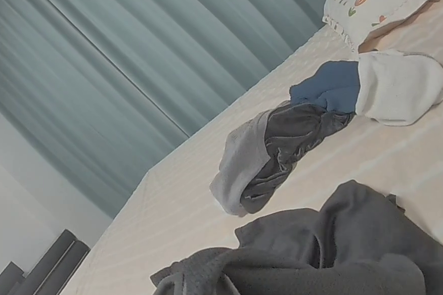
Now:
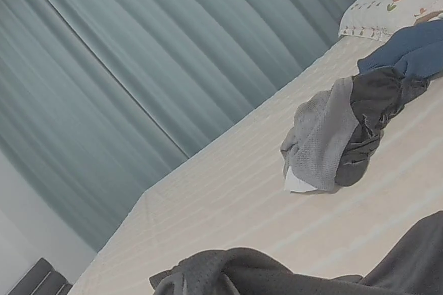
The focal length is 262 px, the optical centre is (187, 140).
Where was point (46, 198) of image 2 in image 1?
[66, 175]
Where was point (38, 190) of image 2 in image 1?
[58, 168]
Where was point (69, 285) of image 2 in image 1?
[91, 252]
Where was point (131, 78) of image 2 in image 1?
[130, 65]
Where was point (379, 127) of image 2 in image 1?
[292, 160]
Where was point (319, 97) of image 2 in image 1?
[240, 130]
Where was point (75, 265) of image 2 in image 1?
[94, 235]
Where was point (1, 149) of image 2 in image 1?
[21, 133]
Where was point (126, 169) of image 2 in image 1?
[133, 147]
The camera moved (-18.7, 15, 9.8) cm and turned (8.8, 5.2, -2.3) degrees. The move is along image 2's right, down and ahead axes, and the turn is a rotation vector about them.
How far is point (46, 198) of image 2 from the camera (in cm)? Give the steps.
Same point in image 1: (66, 175)
Lens distortion: too large to triangulate
Depth ~ 253.8 cm
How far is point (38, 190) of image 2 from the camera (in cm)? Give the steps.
Same point in image 1: (58, 168)
Lens distortion: too large to triangulate
Depth ~ 251.3 cm
